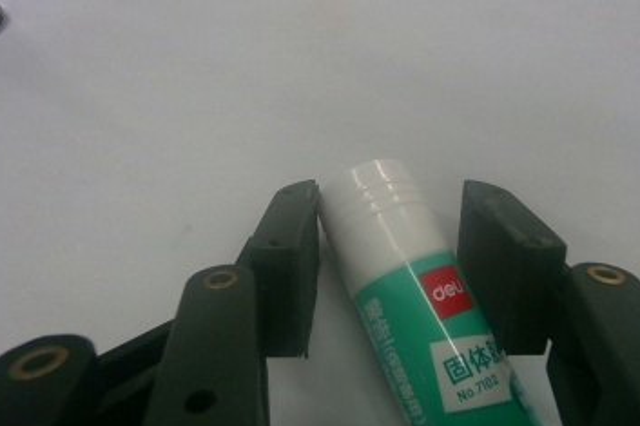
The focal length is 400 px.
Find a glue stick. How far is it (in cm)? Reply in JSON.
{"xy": [457, 390], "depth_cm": 7.2}
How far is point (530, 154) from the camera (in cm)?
12.5
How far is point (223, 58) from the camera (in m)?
0.14
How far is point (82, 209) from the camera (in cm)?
11.3
